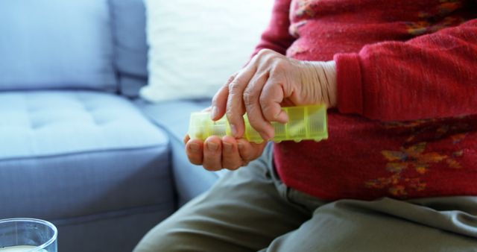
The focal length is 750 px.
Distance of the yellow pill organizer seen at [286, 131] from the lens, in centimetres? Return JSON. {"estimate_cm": 81.9}
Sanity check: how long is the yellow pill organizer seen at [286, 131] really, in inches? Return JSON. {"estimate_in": 5.9}
